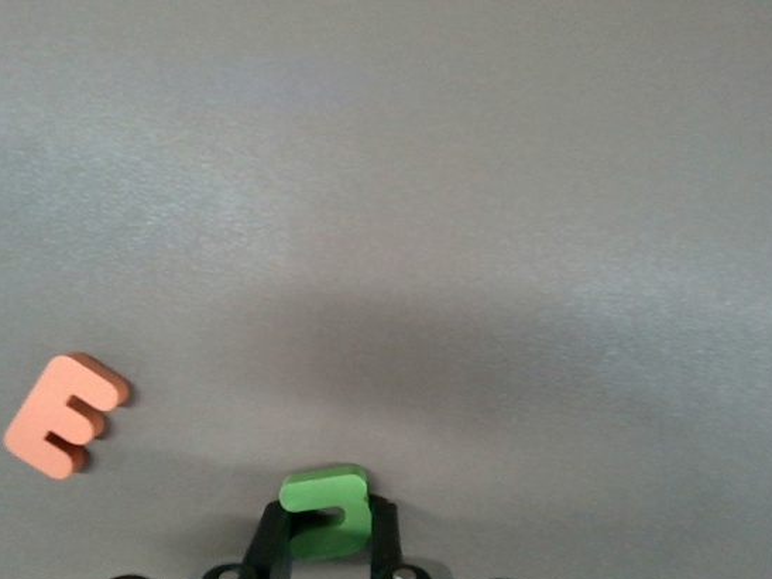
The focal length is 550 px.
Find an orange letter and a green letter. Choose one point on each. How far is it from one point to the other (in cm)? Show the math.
Orange letter: pixel (65, 413), depth ≈ 14.5 cm
Green letter: pixel (325, 492), depth ≈ 15.0 cm
Difference in the image plane ≈ 7.2 cm
Depth difference = 15.0 − 14.5 = 0.5 cm
Straight-line distance = √(difference in the image plane² + depth difference²) = √(7.2² + 0.5²) = 7.2 cm
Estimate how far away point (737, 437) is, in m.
0.161
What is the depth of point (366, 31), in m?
0.142
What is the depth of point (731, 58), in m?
0.147
